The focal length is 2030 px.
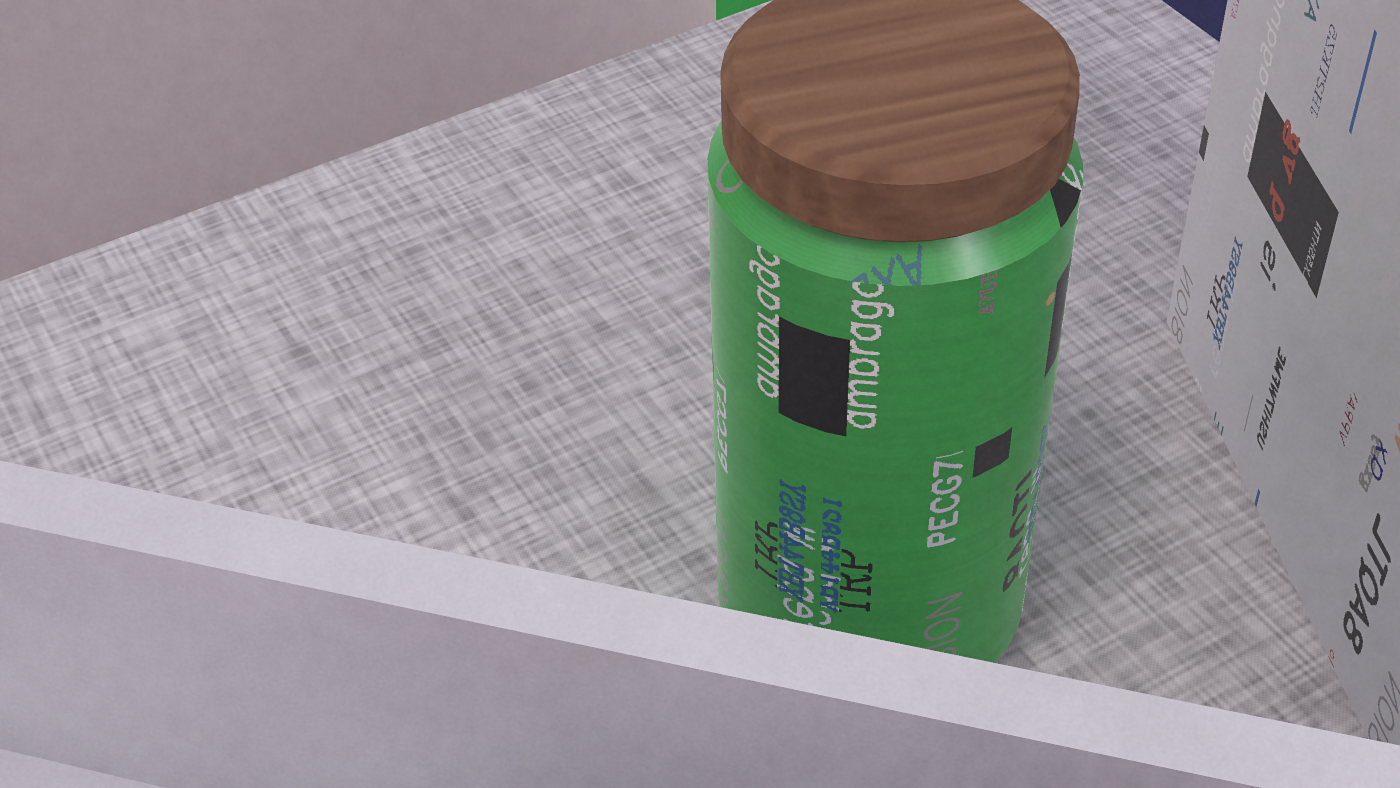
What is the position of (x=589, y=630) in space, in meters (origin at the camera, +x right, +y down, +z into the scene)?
(-0.017, 0.037, 0.320)

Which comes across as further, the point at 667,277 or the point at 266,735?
the point at 667,277

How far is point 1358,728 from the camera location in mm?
394

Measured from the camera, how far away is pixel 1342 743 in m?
0.302

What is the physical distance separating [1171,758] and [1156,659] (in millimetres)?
109

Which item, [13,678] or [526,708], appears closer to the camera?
[526,708]

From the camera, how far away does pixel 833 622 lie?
0.377 meters

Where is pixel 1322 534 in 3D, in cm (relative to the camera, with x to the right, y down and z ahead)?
(12.3, 2.8, 40.0)

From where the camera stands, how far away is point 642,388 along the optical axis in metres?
0.465

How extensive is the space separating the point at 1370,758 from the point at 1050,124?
0.106 meters

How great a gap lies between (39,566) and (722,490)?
122 millimetres

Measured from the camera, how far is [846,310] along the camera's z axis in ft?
1.055

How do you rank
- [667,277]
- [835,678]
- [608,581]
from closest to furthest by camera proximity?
[835,678]
[608,581]
[667,277]

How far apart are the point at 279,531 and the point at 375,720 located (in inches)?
1.52

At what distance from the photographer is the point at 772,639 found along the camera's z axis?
0.318 meters

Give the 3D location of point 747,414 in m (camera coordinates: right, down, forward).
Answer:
(0.008, 0.004, 0.354)

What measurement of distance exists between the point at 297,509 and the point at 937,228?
18.6 cm

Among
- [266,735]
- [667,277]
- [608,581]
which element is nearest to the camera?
[266,735]

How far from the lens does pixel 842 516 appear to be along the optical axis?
35.6cm

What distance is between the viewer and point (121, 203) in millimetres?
753

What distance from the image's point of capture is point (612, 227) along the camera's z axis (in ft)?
1.660

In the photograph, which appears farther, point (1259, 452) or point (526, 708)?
point (1259, 452)

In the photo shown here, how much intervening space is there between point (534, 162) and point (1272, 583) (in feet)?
0.709
